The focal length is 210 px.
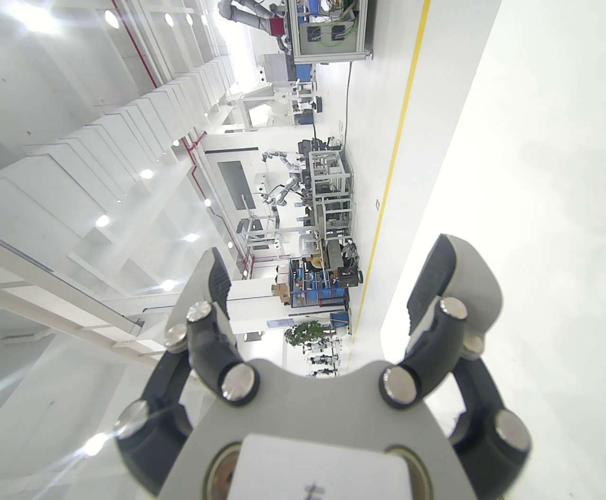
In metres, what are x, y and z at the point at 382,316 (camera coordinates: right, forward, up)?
(0.883, 3.040, -1.192)

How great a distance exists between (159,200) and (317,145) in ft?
12.676

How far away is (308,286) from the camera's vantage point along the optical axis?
18.384ft

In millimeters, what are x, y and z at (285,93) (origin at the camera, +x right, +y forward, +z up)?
(-1081, 6378, 4246)

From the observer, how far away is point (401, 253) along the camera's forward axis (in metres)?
2.210

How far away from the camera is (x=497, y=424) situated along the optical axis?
0.191ft

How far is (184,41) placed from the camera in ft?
16.971

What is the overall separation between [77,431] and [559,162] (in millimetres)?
6625

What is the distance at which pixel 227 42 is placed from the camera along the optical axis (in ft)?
19.837

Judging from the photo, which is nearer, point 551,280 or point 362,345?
point 551,280

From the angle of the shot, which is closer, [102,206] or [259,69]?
[102,206]

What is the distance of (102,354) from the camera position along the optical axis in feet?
13.660

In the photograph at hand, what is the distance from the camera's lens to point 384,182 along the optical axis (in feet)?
8.220

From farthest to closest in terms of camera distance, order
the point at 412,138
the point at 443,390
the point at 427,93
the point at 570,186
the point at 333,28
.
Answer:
the point at 333,28 → the point at 412,138 → the point at 427,93 → the point at 443,390 → the point at 570,186

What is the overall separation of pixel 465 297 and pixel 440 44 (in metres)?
1.866

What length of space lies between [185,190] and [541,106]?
712.5cm

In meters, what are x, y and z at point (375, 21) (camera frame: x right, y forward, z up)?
(0.597, 2.314, 2.334)

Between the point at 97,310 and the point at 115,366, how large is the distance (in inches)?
64.49

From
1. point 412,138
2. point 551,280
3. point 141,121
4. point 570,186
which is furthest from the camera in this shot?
point 141,121

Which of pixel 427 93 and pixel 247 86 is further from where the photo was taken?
pixel 247 86

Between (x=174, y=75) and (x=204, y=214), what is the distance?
3.522m

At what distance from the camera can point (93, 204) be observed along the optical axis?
3.581 meters

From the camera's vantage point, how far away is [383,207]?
2634mm
